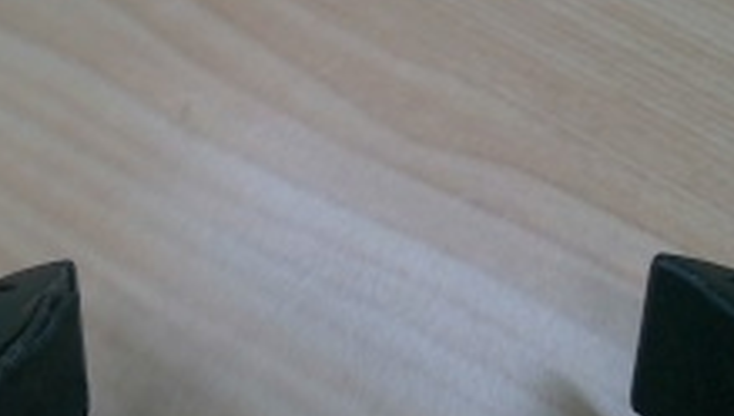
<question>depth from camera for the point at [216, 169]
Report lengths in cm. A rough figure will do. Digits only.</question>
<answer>13</answer>
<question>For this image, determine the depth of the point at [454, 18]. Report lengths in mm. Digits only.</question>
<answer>151</answer>
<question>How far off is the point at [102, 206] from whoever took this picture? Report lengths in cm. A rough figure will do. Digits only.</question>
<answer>12</answer>
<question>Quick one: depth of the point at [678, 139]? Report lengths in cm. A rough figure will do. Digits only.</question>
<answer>14</answer>
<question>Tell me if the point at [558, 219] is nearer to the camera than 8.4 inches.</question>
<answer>yes</answer>
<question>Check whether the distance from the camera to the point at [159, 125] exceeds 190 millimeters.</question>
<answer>no</answer>
